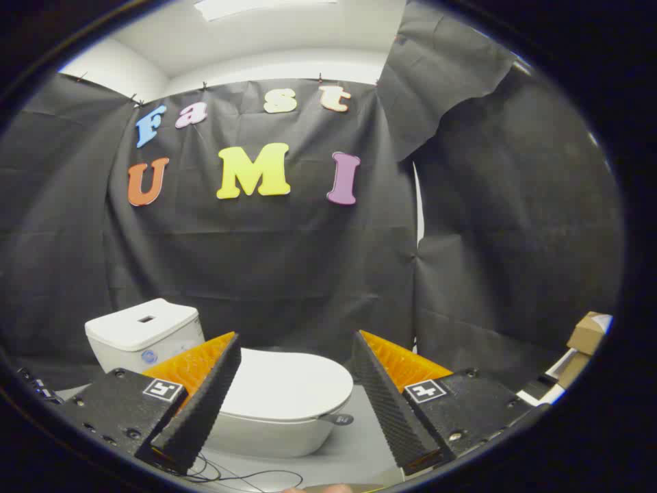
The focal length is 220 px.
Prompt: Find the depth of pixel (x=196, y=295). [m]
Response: 1.072 m.

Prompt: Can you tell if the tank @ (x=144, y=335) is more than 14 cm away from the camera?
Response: Yes.

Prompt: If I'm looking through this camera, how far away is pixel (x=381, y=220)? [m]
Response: 1.085 m.

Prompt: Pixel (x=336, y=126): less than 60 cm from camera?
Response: No.

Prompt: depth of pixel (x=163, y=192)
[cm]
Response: 99.0 cm.

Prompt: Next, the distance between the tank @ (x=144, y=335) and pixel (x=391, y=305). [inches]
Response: 42.3 in.

